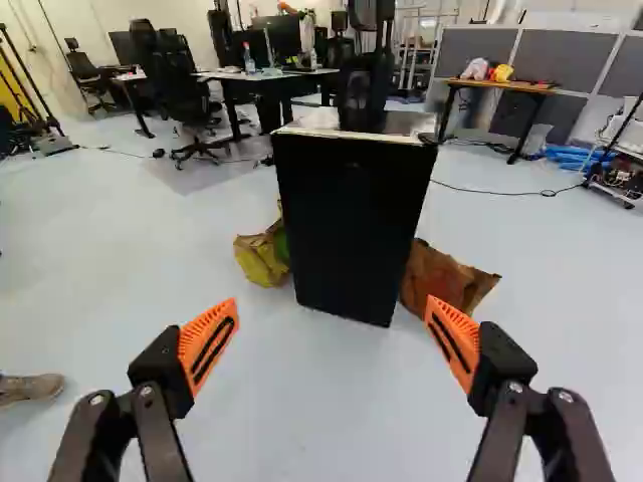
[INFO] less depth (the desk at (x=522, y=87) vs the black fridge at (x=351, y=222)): the black fridge
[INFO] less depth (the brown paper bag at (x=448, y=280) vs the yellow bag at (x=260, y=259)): the brown paper bag
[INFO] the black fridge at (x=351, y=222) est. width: 0.46 metres
